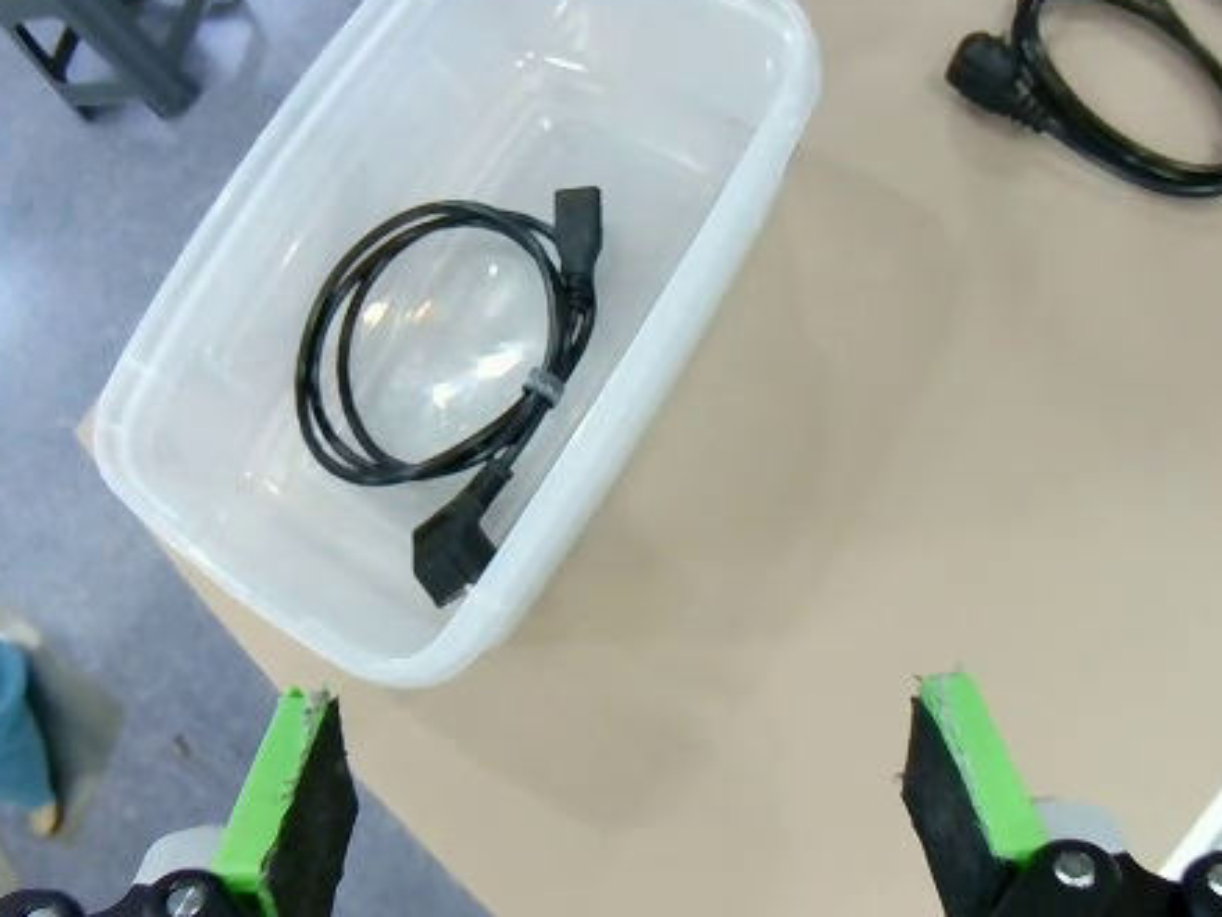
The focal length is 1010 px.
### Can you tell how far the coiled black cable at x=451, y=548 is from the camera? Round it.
43 cm.

